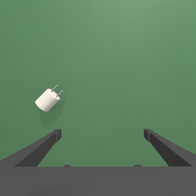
Prompt: Along the viewing direction, how far away is the plug at pixel [48, 99] (centimeters)?
Response: Depth: 21.9 centimetres.

Prompt: Give the 3D distance separating the spot at [177, 142] and the plug at pixel [48, 99]. I need it in centimeters.
Response: 25.7 centimetres or so.

Prompt: If I'm looking through this camera, how far away is the spot at [139, 38] (centimeters)?
Response: About 22.8 centimetres from the camera.

